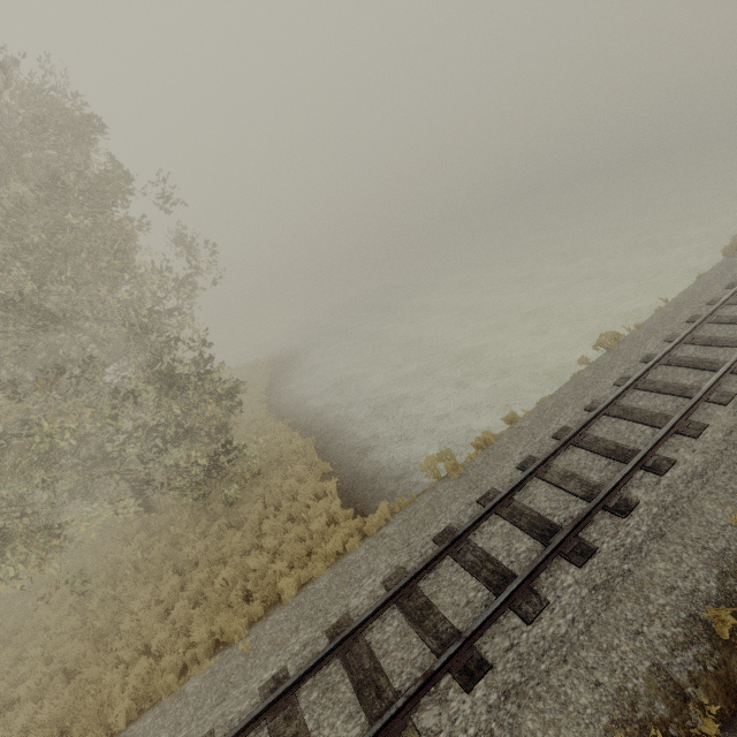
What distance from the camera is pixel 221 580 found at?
9.75 meters

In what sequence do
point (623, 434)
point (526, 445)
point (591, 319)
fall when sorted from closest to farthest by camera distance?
point (623, 434) < point (526, 445) < point (591, 319)

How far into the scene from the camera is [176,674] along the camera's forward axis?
812 cm

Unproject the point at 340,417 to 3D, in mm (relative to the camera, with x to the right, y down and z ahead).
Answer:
(-1298, 2252, 16953)

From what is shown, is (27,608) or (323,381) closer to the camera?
(27,608)

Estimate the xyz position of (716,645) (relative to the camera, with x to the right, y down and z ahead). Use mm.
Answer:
(4996, 3972, 5285)

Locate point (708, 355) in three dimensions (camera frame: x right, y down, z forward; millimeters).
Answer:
(9530, -371, 10320)

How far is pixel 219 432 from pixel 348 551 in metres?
7.02

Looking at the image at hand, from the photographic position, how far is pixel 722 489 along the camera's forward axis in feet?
22.9

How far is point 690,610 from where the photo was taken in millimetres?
5582

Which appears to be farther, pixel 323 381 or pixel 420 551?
pixel 323 381

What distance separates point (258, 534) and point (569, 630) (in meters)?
8.84

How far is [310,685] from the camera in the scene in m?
6.40

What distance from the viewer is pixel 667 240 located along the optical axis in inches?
936

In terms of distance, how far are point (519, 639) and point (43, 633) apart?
526 inches

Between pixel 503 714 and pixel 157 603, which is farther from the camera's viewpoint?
pixel 157 603

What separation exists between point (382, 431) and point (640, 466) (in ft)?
28.1

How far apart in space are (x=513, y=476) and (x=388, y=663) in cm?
481

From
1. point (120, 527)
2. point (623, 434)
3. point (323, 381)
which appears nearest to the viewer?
point (623, 434)

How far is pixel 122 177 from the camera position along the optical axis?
11703 mm

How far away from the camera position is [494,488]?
8758mm
